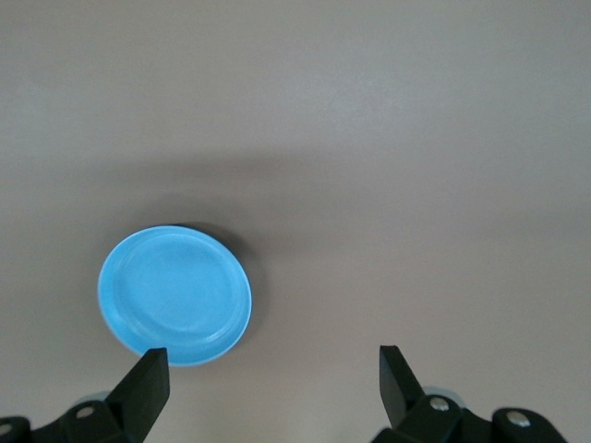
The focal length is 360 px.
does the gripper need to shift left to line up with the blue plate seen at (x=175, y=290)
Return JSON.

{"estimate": true}

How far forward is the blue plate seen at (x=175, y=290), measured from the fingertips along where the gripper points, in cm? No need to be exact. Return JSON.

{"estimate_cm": 31}

